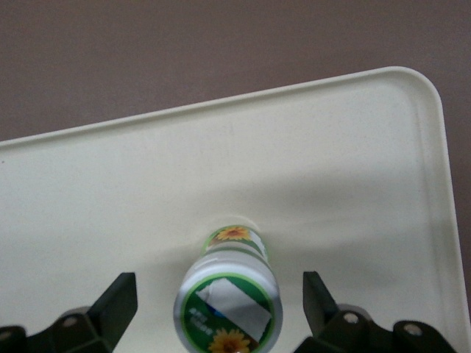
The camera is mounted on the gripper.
Going 5.3cm along the direction the fingers point: short of the tray located at (354, 169) still?
[1] No
[2] Yes
[2] Yes

How far sideways must you move the gripper to be aligned with the tray located at (354, 169)?
[1] 10cm left
[2] 10cm right
[2] 10cm right

Work out whether, in its camera frame, the gripper shifts up or down to point straight at the tray located at (354, 169).
[1] up
[2] down
[1] up

